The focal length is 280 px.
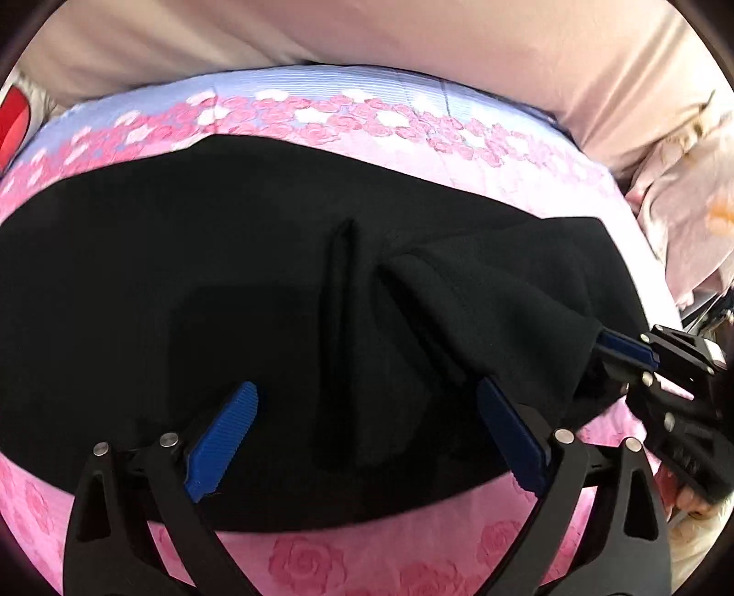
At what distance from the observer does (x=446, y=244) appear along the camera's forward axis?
153 millimetres

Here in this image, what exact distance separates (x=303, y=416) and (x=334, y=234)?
0.10 m

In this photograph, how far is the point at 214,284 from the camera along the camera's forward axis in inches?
5.06

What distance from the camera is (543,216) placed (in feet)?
0.82

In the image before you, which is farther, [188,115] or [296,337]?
[188,115]

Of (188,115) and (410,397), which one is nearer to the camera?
(410,397)

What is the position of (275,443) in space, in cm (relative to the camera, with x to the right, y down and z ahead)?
(-3.8, 6.1, 10.5)

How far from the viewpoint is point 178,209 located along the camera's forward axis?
5.40 inches

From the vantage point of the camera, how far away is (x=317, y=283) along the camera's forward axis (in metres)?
0.14

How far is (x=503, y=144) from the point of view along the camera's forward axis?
1.017 ft

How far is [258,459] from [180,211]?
142mm

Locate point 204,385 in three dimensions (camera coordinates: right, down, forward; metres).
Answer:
(-0.073, 0.039, 0.109)

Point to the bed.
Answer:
(367, 564)

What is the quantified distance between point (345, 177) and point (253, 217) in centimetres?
6.6

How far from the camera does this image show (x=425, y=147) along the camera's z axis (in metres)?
0.25

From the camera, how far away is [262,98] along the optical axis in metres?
0.25

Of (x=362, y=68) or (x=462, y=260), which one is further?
(x=362, y=68)

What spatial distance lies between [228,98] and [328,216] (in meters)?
0.24
